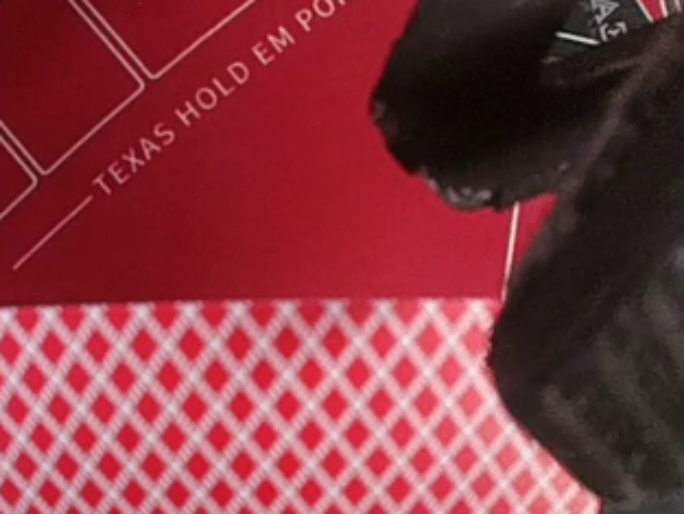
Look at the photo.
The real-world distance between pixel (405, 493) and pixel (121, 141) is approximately 5.6 in.
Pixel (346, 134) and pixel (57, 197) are 3.0 in apart.
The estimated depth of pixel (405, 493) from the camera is 2.5 in.
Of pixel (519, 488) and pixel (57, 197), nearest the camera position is pixel (519, 488).
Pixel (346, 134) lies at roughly 7.5 in from the camera.
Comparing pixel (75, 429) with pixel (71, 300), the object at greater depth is pixel (71, 300).
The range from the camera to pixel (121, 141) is 7.1 in.
